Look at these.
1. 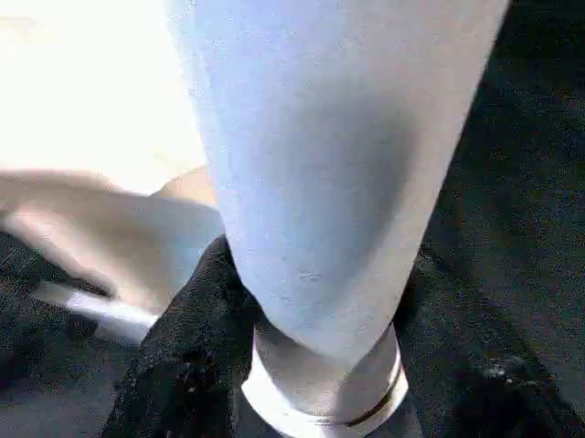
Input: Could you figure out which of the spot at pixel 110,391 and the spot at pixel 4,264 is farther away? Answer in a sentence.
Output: Depth comparison of the spot at pixel 110,391 and the spot at pixel 4,264: the farther is the spot at pixel 4,264.
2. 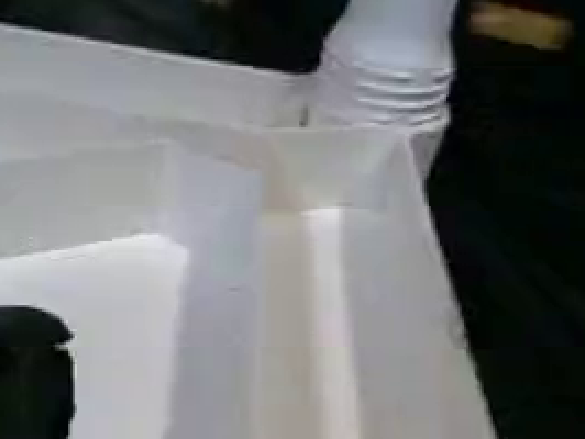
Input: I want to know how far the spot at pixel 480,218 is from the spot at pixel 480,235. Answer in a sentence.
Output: The actual distance between the spot at pixel 480,218 and the spot at pixel 480,235 is close to 1.5 cm.
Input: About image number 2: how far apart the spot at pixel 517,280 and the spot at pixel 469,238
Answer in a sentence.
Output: Between the spot at pixel 517,280 and the spot at pixel 469,238, the distance is 3.0 cm.
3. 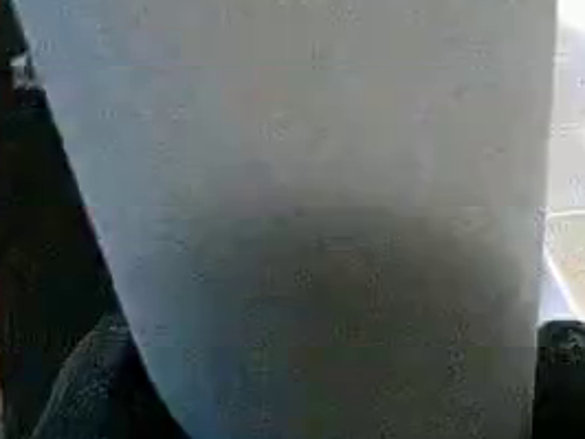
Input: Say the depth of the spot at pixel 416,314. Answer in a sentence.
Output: Measured from the camera, the spot at pixel 416,314 is 7.1 cm away.
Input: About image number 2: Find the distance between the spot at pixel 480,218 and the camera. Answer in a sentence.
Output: The estimated depth of the spot at pixel 480,218 from the camera is 36.9 cm.
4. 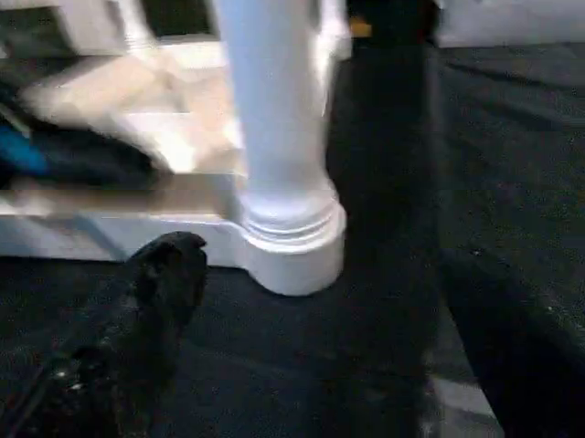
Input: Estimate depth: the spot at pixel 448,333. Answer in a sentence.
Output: From the lens, the spot at pixel 448,333 is about 16.8 cm away.
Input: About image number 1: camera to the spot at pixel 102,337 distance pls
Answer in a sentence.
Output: The image puts the spot at pixel 102,337 at a depth of 16.2 cm.
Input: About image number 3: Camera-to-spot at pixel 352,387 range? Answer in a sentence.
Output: The spot at pixel 352,387 lies at roughly 7.4 cm from the camera.
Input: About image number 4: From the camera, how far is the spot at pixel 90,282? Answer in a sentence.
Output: The spot at pixel 90,282 is at a depth of 22.2 cm.
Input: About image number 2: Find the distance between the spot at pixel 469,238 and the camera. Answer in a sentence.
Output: The camera depth at the spot at pixel 469,238 is 35.3 cm.
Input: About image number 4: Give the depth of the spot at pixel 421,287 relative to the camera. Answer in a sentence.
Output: The camera depth at the spot at pixel 421,287 is 19.2 cm.
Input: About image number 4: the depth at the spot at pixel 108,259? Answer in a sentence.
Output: From the lens, the spot at pixel 108,259 is about 23.8 cm away.
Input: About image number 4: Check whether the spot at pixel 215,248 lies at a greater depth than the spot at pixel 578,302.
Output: Yes
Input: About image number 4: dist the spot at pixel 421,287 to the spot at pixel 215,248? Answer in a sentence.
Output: Between the spot at pixel 421,287 and the spot at pixel 215,248, the distance is 11.9 cm.
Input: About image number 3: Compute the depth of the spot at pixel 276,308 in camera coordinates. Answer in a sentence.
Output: The camera sees the spot at pixel 276,308 at a depth of 7.0 cm.
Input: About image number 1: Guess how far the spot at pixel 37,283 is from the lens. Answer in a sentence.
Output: The spot at pixel 37,283 is at a depth of 18.2 cm.
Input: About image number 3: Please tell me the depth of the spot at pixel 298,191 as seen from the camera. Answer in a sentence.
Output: The range from the camera to the spot at pixel 298,191 is 6.4 cm.
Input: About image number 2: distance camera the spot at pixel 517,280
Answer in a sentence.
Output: The spot at pixel 517,280 lies at roughly 33.1 cm from the camera.
